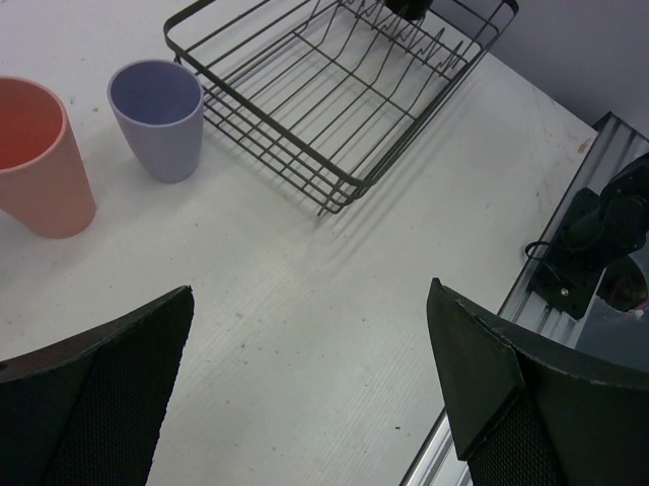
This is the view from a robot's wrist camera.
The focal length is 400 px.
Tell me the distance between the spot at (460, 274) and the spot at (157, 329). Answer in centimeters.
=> 39.6 centimeters
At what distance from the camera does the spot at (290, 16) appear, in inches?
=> 22.5 inches
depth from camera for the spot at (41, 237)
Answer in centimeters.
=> 36.5 centimeters
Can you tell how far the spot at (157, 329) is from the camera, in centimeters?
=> 11.7 centimeters
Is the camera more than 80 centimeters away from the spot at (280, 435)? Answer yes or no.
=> no
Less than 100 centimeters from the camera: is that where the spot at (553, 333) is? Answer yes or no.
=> yes
